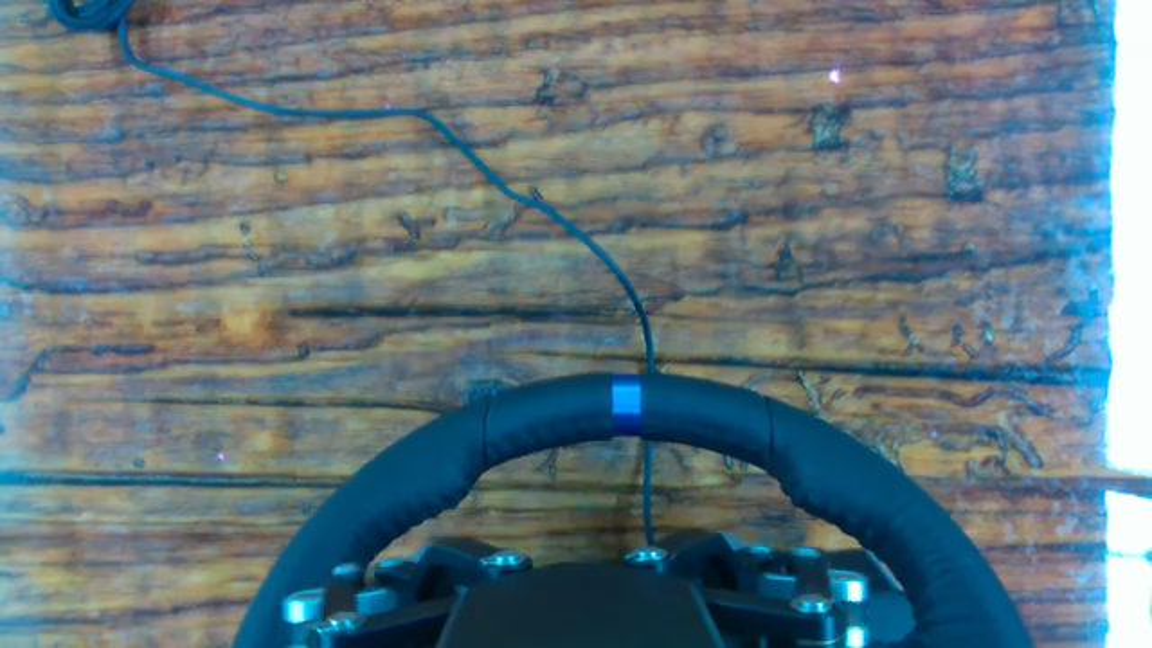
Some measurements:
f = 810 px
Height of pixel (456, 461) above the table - 10cm.
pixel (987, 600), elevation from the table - 16cm.
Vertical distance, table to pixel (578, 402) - 9cm.
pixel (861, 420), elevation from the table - 0cm.
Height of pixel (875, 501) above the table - 13cm.
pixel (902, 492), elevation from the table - 13cm.
